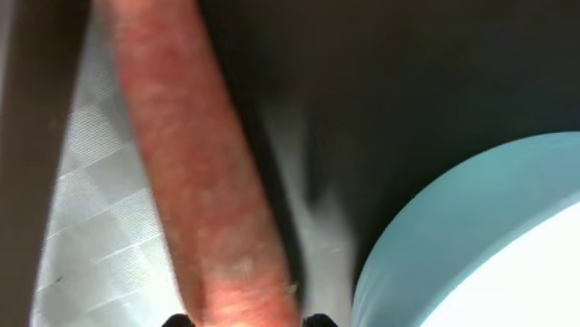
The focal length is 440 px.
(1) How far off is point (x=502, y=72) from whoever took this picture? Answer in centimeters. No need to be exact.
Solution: 11 centimeters
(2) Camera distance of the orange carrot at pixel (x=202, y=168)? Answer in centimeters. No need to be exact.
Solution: 9 centimeters
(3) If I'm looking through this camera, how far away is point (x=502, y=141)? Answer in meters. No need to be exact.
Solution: 0.12 meters
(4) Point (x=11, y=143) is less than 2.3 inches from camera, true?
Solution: No
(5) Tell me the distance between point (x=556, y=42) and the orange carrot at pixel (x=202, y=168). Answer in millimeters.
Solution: 89 millimeters
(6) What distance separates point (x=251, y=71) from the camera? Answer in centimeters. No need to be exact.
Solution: 11 centimeters
